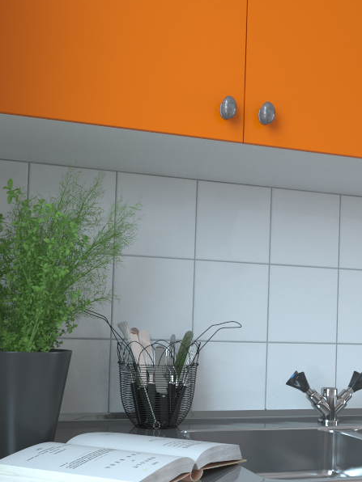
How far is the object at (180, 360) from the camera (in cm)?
153.7
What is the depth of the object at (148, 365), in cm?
154.5
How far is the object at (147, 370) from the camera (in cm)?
152.7
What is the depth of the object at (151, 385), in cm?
151.6
